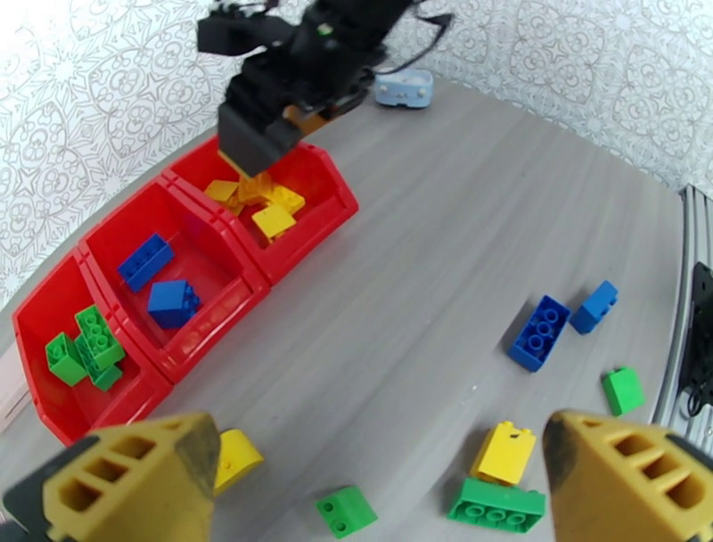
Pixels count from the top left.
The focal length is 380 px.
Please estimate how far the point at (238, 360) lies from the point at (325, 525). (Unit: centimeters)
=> about 15.8 centimeters
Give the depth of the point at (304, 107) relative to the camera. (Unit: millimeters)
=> about 218 millimeters
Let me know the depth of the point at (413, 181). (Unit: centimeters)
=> about 43.6 centimeters
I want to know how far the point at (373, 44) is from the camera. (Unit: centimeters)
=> about 20.4 centimeters
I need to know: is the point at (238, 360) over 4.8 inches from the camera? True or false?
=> true
